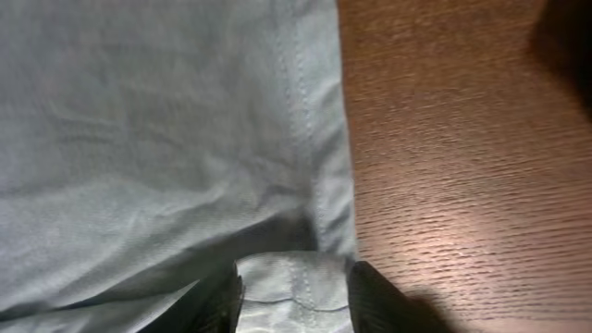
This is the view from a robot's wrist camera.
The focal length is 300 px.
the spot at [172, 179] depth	12.3 centimeters.
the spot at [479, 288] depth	13.5 centimeters.
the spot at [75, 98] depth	11.5 centimeters.
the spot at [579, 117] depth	11.4 centimeters.
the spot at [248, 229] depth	12.8 centimeters.
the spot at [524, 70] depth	10.9 centimeters.
